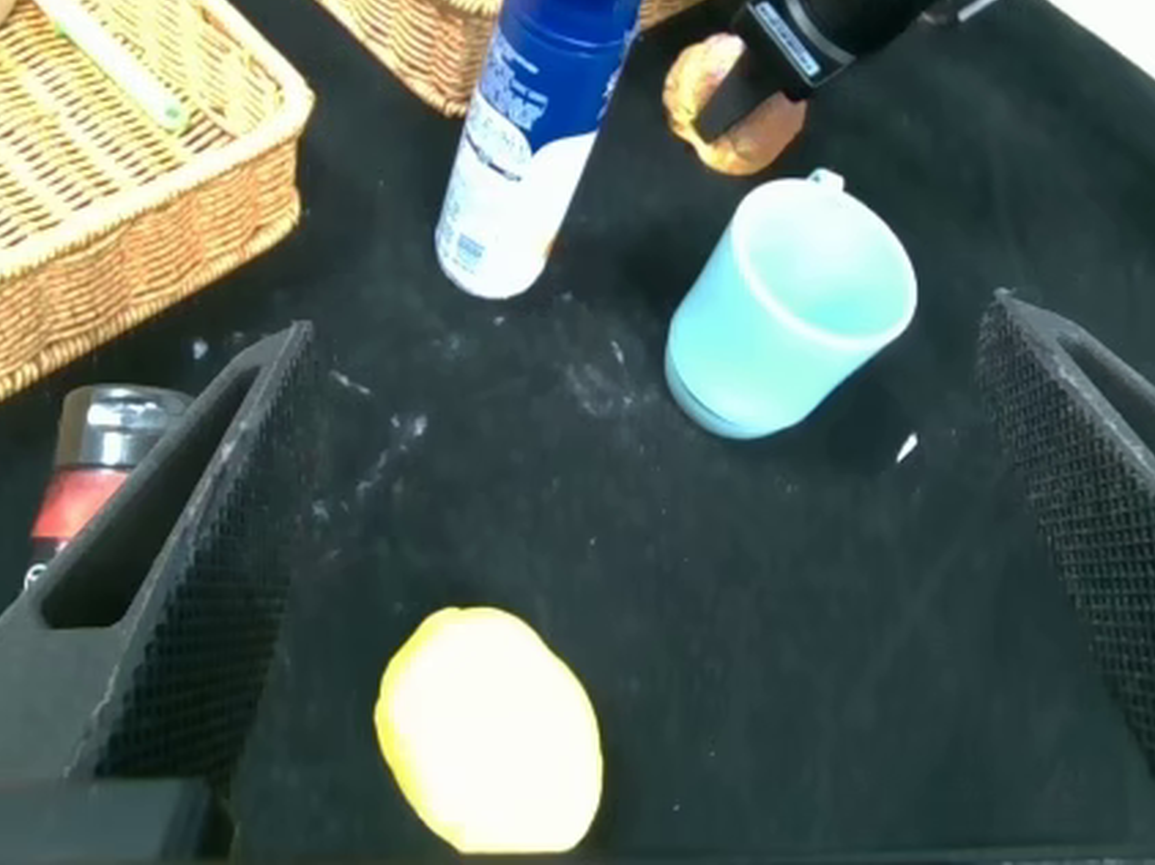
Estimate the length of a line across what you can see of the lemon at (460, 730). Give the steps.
Real size ~ 6.6 cm
Edges: (376, 730), (598, 730)
Size in the image = 598 - 376 = 222 px
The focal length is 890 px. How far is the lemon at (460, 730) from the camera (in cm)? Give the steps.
Distance = focal length * real size / size in the image = 890 * 6.6 / 222 = 26.5 cm
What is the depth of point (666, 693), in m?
0.33
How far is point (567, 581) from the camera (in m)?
0.34
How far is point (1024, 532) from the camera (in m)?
0.42
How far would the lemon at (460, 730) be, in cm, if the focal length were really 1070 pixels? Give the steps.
Distance = focal length * real size / size in the image = 1070 * 6.6 / 222 = 31.8 cm
